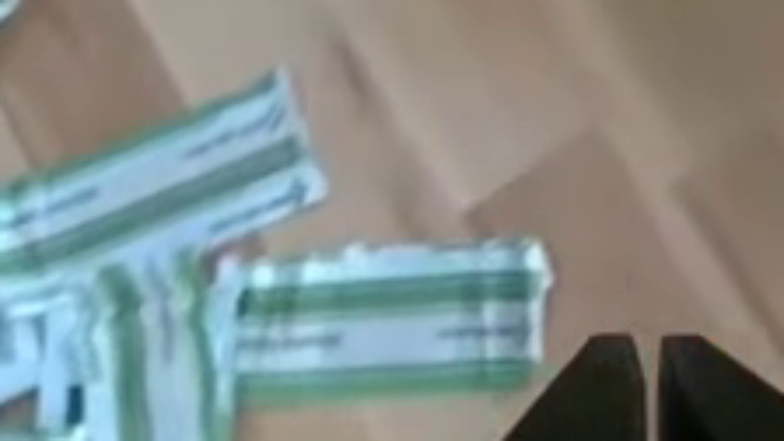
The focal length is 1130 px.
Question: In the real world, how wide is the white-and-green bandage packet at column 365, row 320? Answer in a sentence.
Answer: Edge to edge, the white-and-green bandage packet at column 365, row 320 spans 34 millimetres.

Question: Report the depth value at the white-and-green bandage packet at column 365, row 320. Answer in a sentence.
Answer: The white-and-green bandage packet at column 365, row 320 sits 264 millimetres from the camera.

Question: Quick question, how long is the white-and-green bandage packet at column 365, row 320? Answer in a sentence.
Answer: The longest side of the white-and-green bandage packet at column 365, row 320 is approximately 74 millimetres.

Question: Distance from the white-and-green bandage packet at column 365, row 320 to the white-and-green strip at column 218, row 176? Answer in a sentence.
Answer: The real-world distance between the white-and-green strip at column 218, row 176 and the white-and-green bandage packet at column 365, row 320 is approximately 52 millimetres.

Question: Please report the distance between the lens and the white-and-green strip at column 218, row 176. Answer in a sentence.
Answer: From the look of it, the white-and-green strip at column 218, row 176 is 276 millimetres from the camera.

